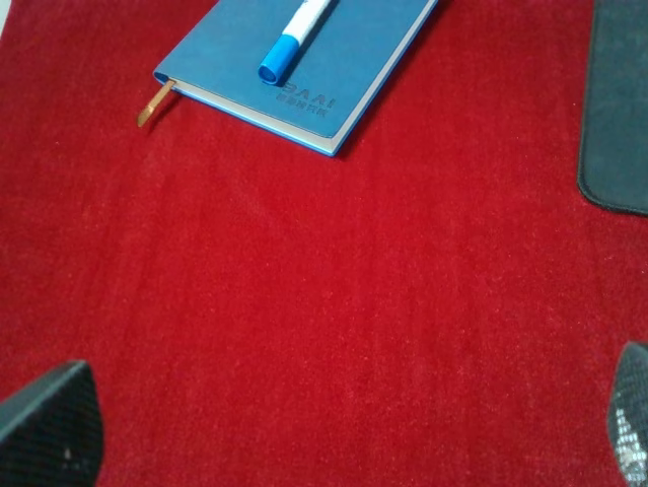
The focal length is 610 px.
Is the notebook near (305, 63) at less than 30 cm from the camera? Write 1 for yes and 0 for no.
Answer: 0
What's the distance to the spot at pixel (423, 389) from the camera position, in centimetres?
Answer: 35.5 cm.
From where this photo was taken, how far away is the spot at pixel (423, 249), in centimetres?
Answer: 41.1 cm.
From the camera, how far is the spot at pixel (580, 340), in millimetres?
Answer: 366 mm.
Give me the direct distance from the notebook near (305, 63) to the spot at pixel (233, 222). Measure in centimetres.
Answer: 13.9 cm.
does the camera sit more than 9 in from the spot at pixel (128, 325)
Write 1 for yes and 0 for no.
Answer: 1
